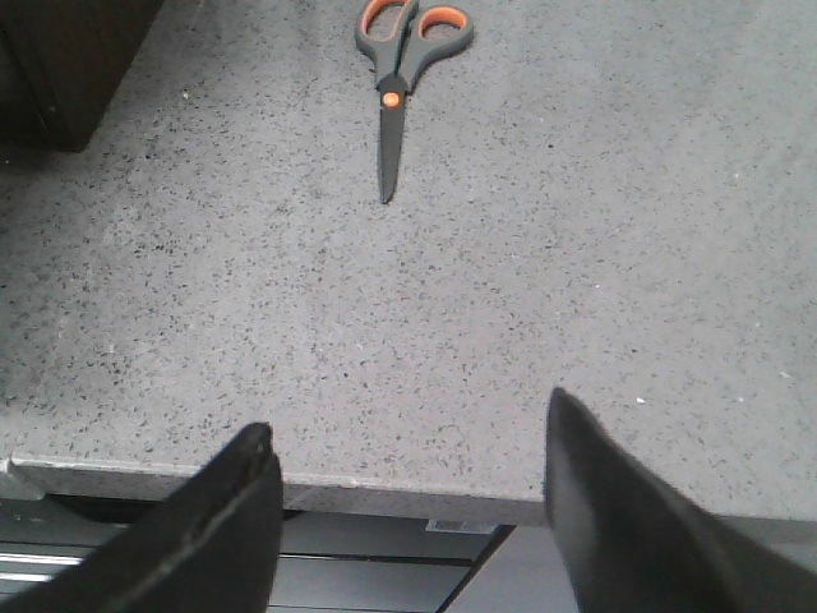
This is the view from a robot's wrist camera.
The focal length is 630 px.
Q1. In the direction the gripper is pointing, how far off is the scissors seen at (397, 77)? Use inches.
A1. I'd say 12.7in.

Q2. Report the scissors seen at (397, 77)'s offset above or below the gripper's aim line in the gripper frame. Use inches.
A2. 2.3in up.

Q3. By how much, and which way, is the scissors seen at (397, 77) off to the side of the gripper? Use inches.
A3. It comes to 0.4in to the left.

